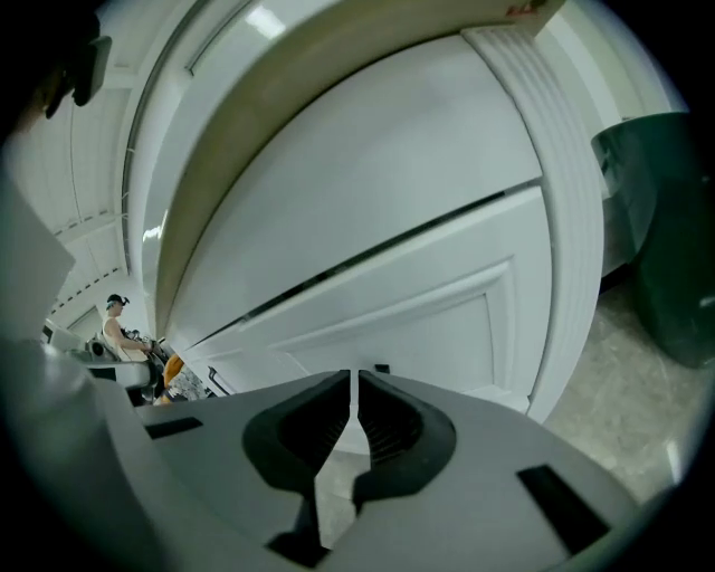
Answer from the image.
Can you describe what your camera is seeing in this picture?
A wide fisheye view shows a gripper with dark fingertips in front of a white cabinet with a panelled door, with a dark green container to the right and a person wearing headgear in the background on the left.

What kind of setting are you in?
Indoors, beside a white cabinet

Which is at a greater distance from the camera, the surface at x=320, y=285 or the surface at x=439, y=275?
The surface at x=320, y=285

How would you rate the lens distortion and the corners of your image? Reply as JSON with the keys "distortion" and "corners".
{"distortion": "strong fisheye", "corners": "dark"}

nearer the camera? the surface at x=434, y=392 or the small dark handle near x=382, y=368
The surface at x=434, y=392

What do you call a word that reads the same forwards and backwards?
A word that reads the same in both directions is called a palindrome.

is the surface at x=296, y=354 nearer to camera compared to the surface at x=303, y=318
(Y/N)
N

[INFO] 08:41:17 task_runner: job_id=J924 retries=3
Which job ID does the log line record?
The log line records job ID J924.

